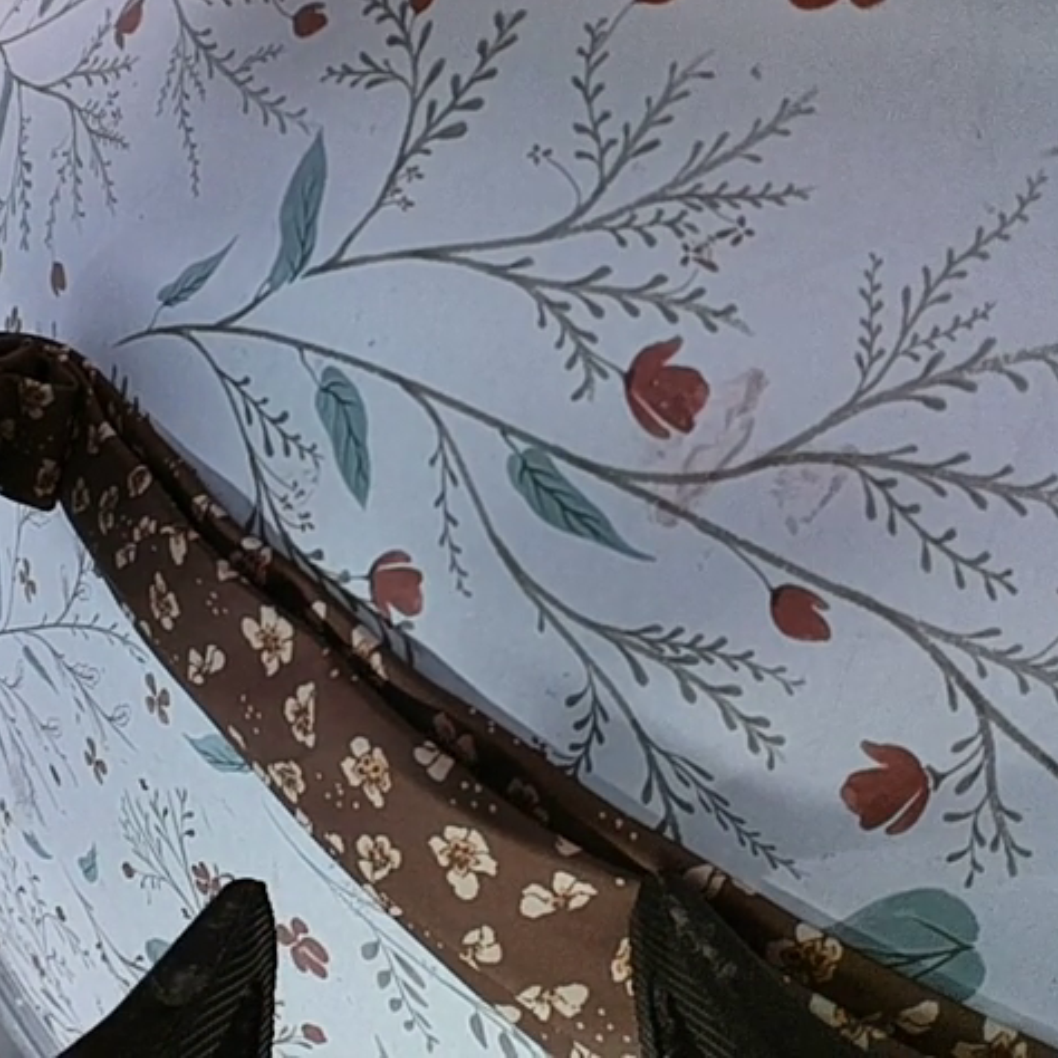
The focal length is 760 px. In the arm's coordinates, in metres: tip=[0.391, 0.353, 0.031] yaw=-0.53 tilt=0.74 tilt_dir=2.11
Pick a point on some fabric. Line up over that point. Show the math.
Fabric: at (496, 858)
Going straight down, the gripper lands at: (516, 858)
Gap right in the picture ≈ -0.003 m
Gap up in the picture ≈ -0.001 m
Picture right, in the arm's axes = (cos(yaw), sin(yaw)) = (cos(-0.53), sin(-0.53)) = (0.863, -0.506)
Picture up, in the arm's axes = (-sin(yaw), cos(yaw)) = (0.506, 0.863)
Move = gap right * picture right + gap up * picture up = -0.003 * (0.863, -0.506) + (-0.001) * (0.506, 0.863) = (-0.003, 0.001) m
Target = tip + move = (0.391, 0.353) + (-0.003, 0.001) = (0.388, 0.354) m
Distance to move = sqrt((-0.003)^2 + 0.001^2) = 0.003 m
Lined up already (within 0.02 m)? 0.003 < 0.02, so yes
